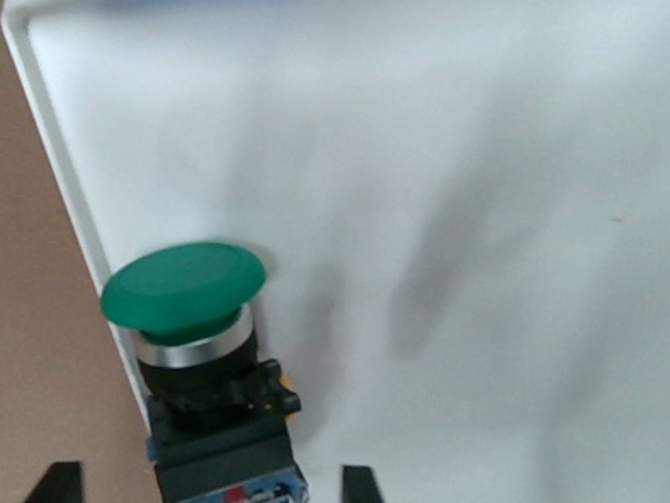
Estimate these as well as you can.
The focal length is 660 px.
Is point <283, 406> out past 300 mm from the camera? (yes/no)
no
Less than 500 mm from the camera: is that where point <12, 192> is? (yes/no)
yes
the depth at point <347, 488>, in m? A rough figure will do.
That's 0.14 m.
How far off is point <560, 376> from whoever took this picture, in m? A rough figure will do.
Looks like 0.26 m.
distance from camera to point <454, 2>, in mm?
Its depth is about 209 mm.
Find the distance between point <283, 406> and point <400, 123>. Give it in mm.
~99 mm
